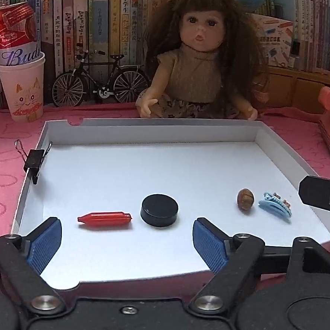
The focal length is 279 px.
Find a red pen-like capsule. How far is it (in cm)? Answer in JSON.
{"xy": [105, 219], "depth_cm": 23.3}
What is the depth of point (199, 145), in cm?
36.6
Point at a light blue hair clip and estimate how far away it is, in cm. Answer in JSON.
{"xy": [276, 207], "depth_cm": 25.3}
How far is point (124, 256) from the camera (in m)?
0.212
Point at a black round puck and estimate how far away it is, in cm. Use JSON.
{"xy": [159, 210], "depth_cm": 24.4}
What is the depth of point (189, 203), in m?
0.270
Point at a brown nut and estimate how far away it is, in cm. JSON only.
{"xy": [245, 199], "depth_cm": 26.0}
